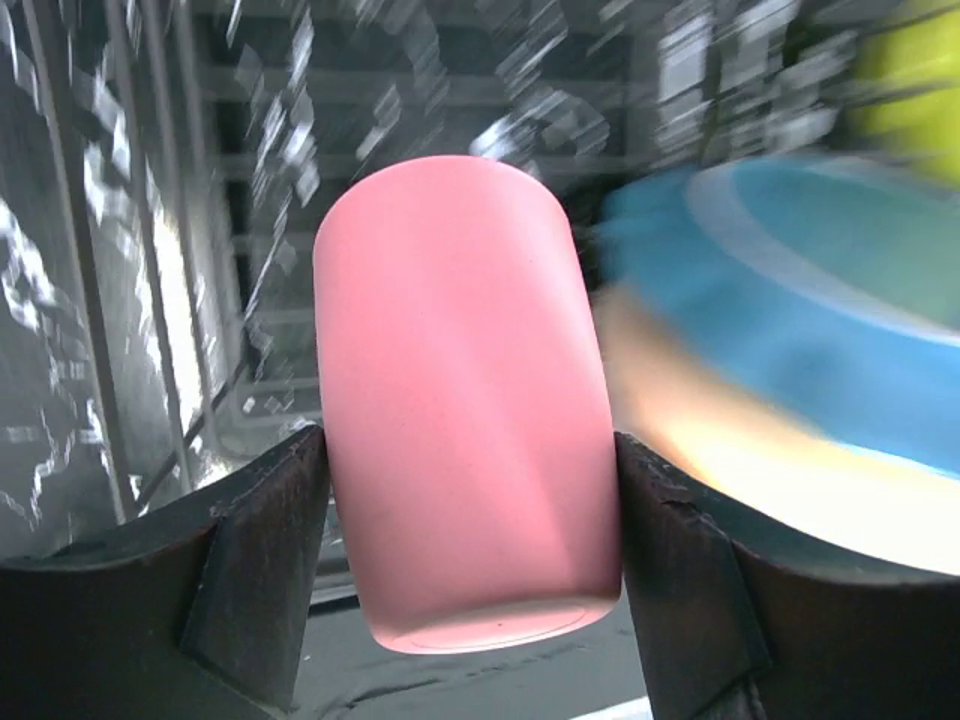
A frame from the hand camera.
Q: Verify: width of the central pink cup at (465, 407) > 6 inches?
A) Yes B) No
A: B)
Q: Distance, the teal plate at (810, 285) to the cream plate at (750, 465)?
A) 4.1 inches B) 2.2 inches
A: B)
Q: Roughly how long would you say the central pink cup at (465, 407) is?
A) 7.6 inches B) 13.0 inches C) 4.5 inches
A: C)
